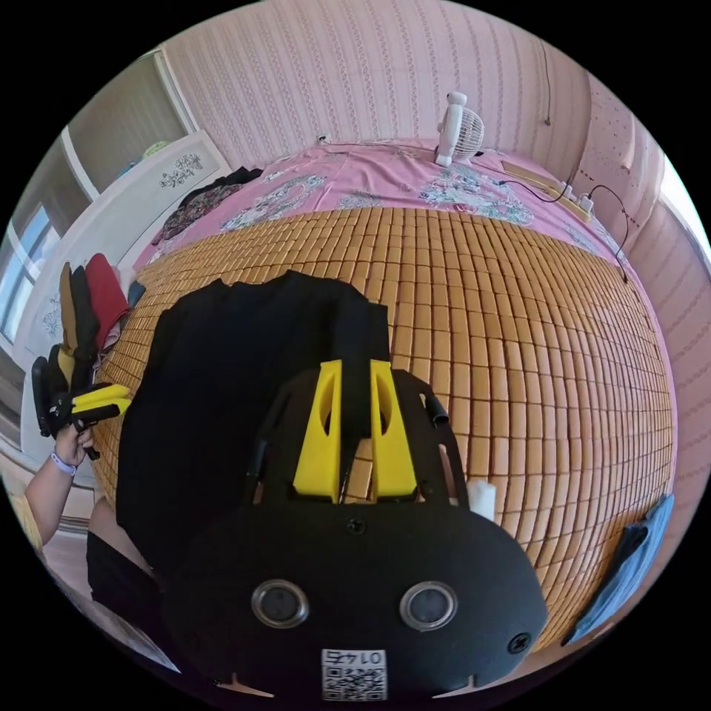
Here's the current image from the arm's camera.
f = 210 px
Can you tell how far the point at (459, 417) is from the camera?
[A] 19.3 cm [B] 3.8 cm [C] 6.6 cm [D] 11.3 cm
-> [A] 19.3 cm
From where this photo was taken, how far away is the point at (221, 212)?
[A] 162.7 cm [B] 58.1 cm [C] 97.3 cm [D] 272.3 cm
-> [B] 58.1 cm
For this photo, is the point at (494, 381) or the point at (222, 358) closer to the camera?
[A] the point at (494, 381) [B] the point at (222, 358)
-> [A] the point at (494, 381)
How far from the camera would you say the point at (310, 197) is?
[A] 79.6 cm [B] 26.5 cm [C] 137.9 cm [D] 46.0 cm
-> [D] 46.0 cm
